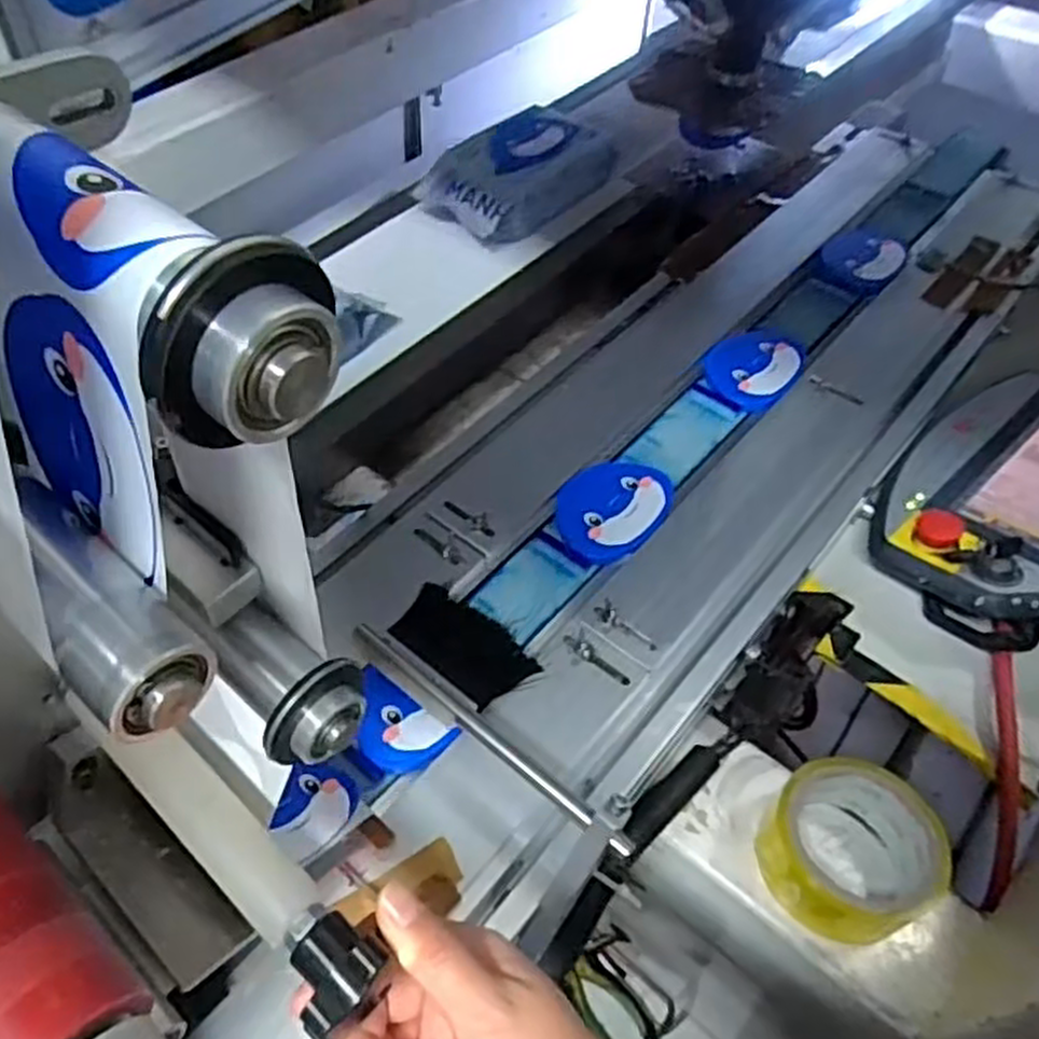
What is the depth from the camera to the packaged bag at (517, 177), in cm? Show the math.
Opposite edges: (448, 221), (592, 125)
Physical size across the view ≈ 17.9 cm
Size in pixels = √((592 - 448)² + (221 - 125)²) = 173 px
Focal length ≈ 850 px
Distance from the camera = focal length · physical size / size in pixels = 850 · 17.9 / 173 = 87.9 cm
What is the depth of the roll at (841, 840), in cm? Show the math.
Opposite edges: (753, 848), (951, 848)
Physical size across the view ≈ 12.3 cm
Size in pixels = 951 - 753 = 198 px
Distance from the camera = focal length · physical size / size in pixels = 850 · 12.3 / 198 = 52.8 cm
